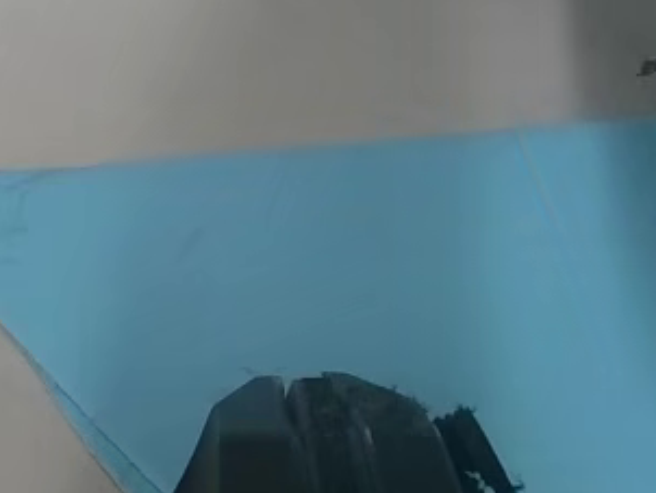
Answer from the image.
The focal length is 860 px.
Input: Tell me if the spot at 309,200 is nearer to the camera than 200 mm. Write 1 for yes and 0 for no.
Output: 1
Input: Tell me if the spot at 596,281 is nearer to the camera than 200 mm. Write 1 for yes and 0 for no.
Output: 1
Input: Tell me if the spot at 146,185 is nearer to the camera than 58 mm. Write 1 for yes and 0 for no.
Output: 0
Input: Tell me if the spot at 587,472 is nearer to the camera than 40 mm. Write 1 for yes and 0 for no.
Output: 0
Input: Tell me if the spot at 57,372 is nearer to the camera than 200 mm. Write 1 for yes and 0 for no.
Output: 1
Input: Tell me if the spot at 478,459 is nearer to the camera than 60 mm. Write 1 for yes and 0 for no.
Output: 0
